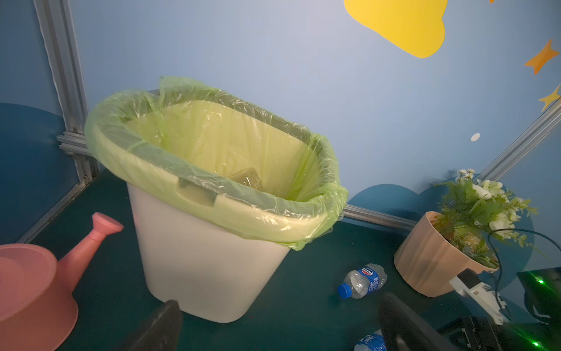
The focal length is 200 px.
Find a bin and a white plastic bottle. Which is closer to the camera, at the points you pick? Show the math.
Bin: at (193, 140), depth ~ 33.6 cm
White plastic bottle: at (363, 280), depth ~ 48.2 cm
Compare the depths: 33.6 < 48.2
Answer: bin
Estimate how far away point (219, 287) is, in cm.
26.8
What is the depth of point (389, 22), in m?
0.394
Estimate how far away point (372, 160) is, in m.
0.595
